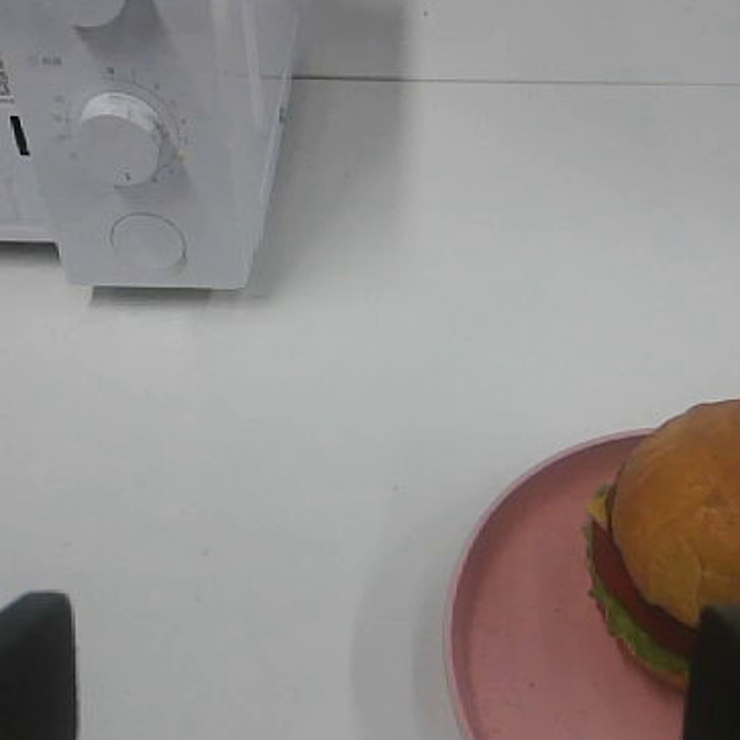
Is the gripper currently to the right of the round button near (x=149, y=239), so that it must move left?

Yes

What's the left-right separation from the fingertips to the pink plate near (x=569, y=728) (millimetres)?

Right by 66 millimetres

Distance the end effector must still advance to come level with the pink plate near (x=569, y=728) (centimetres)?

19.1 centimetres

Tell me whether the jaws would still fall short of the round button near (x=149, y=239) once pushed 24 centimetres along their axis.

Yes

